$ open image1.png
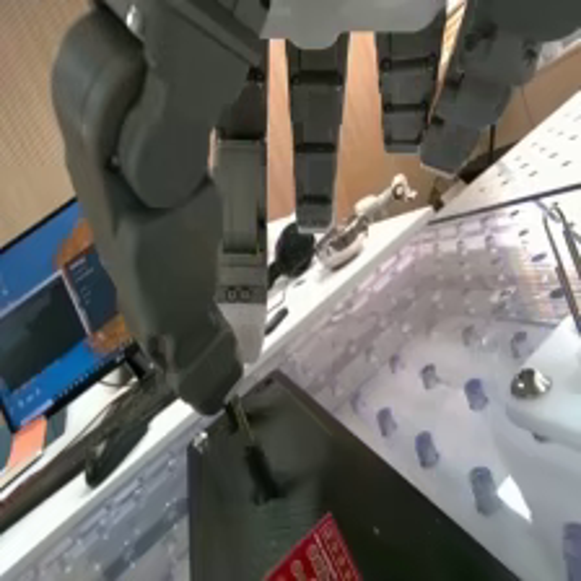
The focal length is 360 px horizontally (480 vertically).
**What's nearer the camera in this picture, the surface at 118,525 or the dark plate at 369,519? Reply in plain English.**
Weighing the surface at 118,525 against the dark plate at 369,519 for camera distance, the nearer is the dark plate at 369,519.

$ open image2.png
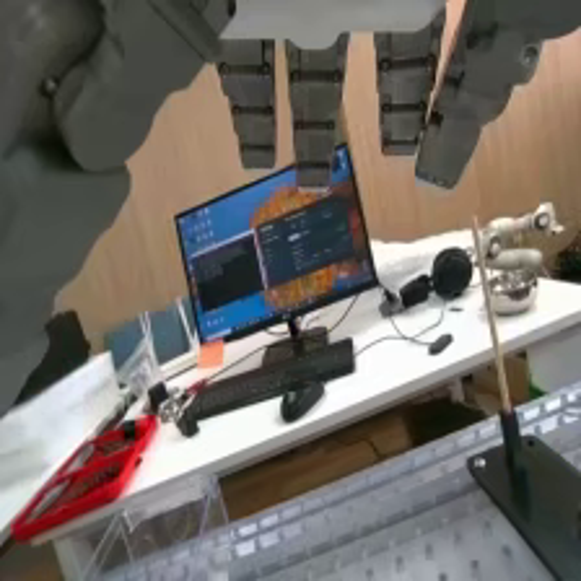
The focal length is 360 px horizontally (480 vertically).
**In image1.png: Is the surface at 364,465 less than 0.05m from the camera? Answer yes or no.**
No

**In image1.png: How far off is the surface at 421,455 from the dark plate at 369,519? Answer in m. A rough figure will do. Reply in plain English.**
The distance from the dark plate at 369,519 to the surface at 421,455 is 0.03m.

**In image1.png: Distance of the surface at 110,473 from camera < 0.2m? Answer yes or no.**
No

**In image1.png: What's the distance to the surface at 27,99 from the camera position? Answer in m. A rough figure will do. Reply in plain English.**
The surface at 27,99 lies at roughly 2.25m from the camera.

